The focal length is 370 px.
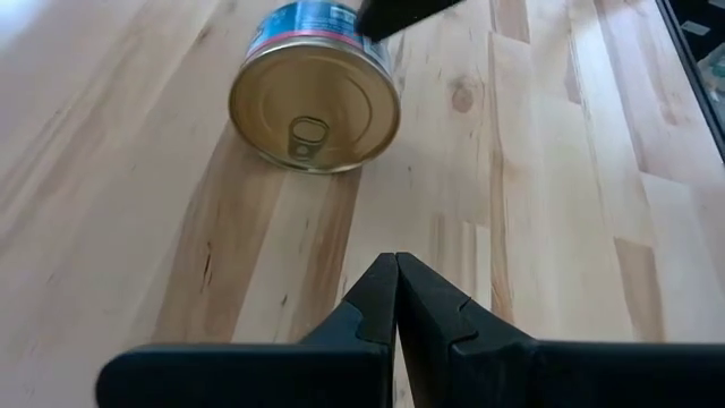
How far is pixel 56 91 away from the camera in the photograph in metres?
0.211

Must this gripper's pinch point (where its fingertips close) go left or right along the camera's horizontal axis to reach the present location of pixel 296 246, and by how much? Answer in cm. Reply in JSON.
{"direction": "left", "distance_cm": 4.7}

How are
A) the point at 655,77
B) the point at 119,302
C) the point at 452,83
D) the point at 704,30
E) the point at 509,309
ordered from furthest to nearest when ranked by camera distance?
the point at 704,30, the point at 655,77, the point at 452,83, the point at 509,309, the point at 119,302

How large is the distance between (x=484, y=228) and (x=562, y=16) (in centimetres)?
29.1

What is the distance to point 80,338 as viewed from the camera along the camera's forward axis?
159mm

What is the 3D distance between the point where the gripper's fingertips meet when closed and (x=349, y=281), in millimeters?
93

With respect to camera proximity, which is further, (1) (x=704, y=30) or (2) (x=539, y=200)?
(1) (x=704, y=30)

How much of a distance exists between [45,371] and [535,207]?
0.278 m

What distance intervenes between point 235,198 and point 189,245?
0.035m

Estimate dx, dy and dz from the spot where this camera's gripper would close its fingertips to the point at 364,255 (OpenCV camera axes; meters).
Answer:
(-0.010, 0.008, 0.097)

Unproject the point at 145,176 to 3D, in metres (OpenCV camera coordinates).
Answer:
(-0.120, -0.017, 0.200)

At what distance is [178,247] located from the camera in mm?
186

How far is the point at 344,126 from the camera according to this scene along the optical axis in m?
0.192

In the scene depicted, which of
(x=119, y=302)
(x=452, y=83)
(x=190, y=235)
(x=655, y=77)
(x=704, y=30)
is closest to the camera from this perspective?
(x=119, y=302)

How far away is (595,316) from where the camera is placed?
221 mm

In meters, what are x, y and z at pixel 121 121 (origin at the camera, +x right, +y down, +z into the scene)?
(-0.141, -0.050, 0.212)

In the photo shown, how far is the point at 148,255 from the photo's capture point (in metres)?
0.181

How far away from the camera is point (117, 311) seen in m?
0.167

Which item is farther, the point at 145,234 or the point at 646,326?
the point at 646,326

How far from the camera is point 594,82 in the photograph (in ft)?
1.107

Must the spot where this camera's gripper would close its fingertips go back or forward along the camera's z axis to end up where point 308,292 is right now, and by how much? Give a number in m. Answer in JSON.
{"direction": "forward", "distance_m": 0.081}

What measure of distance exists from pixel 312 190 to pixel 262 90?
0.067 m

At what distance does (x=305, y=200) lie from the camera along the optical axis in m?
0.215

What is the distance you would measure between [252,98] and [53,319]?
13.3 centimetres

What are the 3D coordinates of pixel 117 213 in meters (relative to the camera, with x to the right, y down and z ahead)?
(-0.127, 0.003, 0.187)

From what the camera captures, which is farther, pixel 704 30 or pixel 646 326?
pixel 704 30
